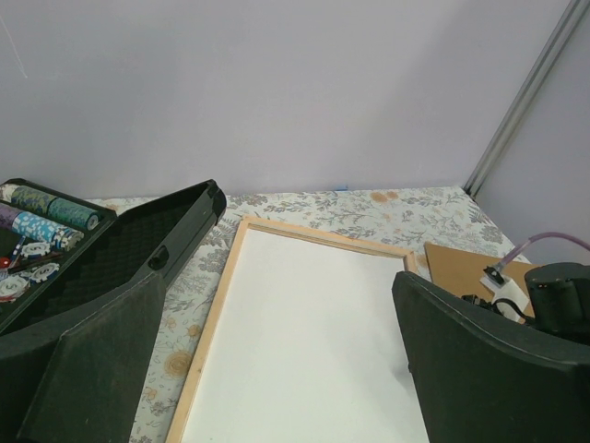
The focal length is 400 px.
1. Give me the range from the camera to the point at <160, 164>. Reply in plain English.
About 28.9 inches from the camera.
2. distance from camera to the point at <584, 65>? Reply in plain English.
Roughly 30.5 inches from the viewpoint.
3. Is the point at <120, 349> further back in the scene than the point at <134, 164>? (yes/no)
no
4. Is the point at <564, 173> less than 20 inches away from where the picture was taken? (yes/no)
no
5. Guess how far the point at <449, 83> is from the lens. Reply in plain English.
The camera is 31.7 inches from the point at <449, 83>.
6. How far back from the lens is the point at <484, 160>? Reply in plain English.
Its depth is about 38.9 inches.
